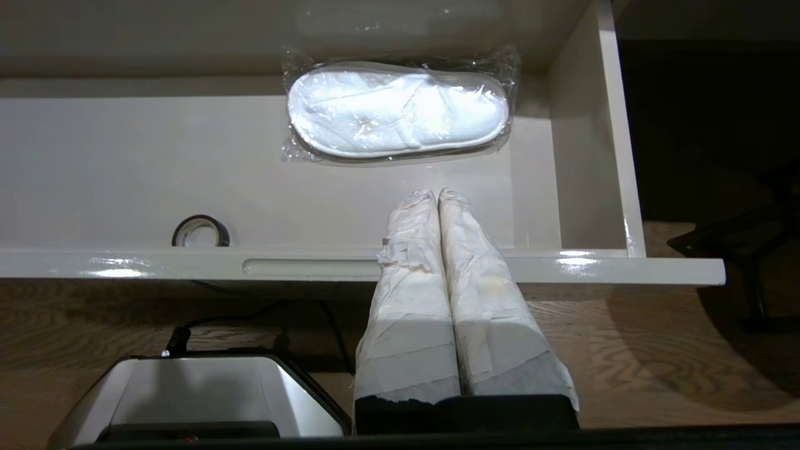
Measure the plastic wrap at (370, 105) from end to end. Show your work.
Actual span ≈ 28.3 cm
Edge pixels: (287, 107), (513, 104)
Apparent span = √((513 − 287)² + (107 − 104)²) = 226 px
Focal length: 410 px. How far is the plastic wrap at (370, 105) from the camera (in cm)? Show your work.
Depth = focal length × actual span / apparent span = 410 × 28.3 / 226 = 51.3 cm
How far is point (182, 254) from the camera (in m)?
0.287
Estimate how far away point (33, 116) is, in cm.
54.0
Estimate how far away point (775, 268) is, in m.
0.888
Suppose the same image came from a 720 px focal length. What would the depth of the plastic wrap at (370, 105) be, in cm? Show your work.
Depth = focal length × actual span / apparent span = 720 × 28.3 / 226 = 90.2 cm
